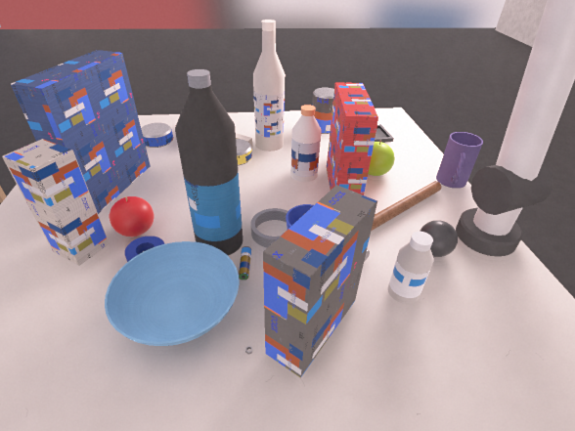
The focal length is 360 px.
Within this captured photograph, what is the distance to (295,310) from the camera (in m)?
0.405

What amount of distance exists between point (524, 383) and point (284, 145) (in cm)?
72.9

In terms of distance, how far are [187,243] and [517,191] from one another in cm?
54.8

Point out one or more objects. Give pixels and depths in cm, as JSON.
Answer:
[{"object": "box", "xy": [89, 119], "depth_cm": 67.1}, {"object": "mug", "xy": [459, 159], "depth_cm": 80.3}, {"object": "battery", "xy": [244, 263], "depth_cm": 62.0}, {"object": "bowl", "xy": [171, 293], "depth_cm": 58.4}]

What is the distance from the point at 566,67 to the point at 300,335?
51.1 centimetres

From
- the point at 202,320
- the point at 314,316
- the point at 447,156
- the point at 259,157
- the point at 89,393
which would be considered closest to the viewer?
the point at 314,316

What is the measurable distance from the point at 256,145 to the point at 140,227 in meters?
0.419

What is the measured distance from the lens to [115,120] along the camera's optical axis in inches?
29.11

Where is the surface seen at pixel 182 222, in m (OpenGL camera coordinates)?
(-0.211, -0.014, -0.728)

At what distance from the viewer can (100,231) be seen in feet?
2.120

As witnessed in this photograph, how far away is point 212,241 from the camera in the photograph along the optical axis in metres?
0.630

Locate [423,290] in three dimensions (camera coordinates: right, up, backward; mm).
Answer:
(227, -125, -607)

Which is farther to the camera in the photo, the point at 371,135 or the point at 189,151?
the point at 371,135

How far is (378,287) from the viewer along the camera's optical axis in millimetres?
610

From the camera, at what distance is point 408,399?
1.535 feet

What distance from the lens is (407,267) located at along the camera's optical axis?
1.773 ft

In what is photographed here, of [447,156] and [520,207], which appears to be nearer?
[520,207]

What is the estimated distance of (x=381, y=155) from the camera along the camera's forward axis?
0.826 metres
